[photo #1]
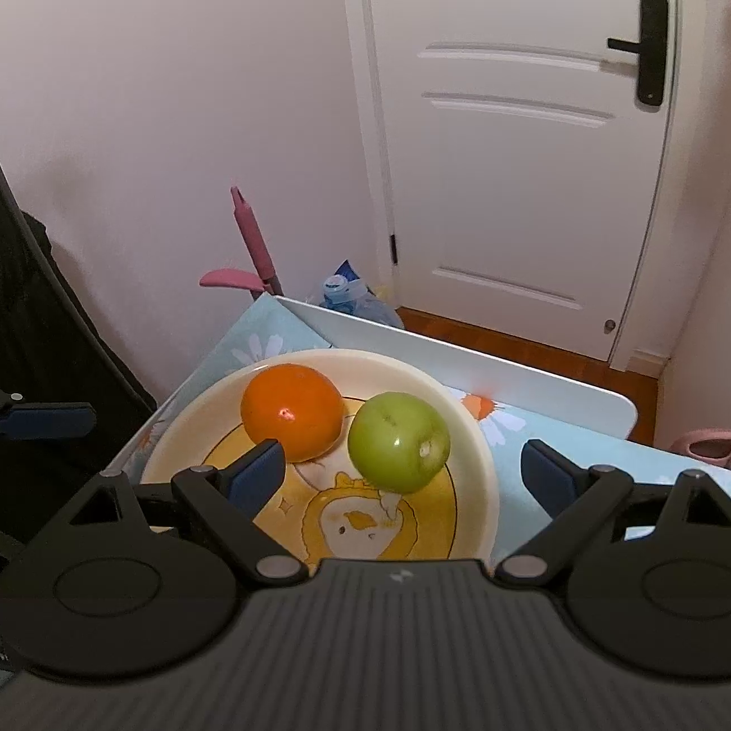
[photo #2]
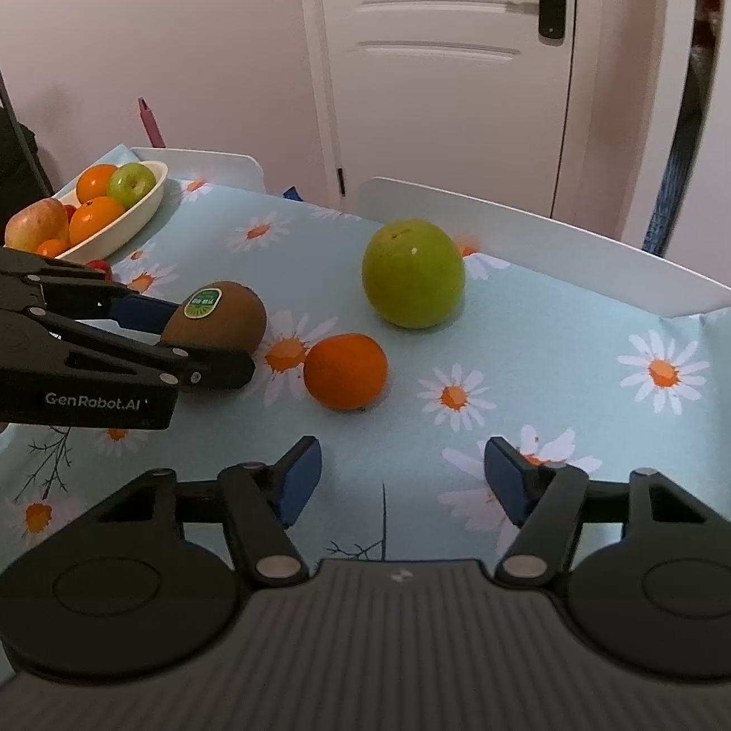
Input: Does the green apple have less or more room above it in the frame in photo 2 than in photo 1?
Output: less
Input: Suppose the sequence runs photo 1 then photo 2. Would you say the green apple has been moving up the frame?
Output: yes
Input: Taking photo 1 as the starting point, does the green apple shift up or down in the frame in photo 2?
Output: up
